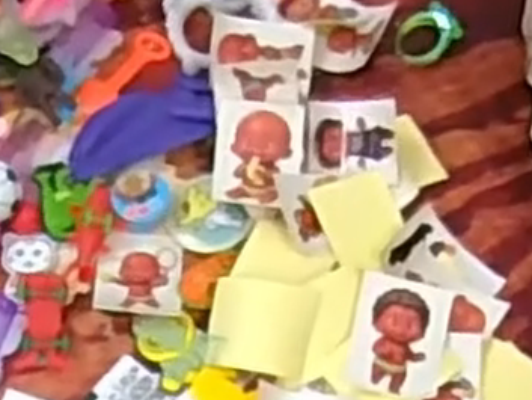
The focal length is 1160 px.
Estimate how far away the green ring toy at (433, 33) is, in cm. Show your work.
Edge pixels: (401, 59), (452, 11)
Physical span: about 2.7 cm
Span in pixels = sqrt((452 - 401)^2 + (59 - 11)^2) = 70 px
Depth = focal length * physical span / span in pixels = 1160 * 2.7 / 70 = 44.7 cm
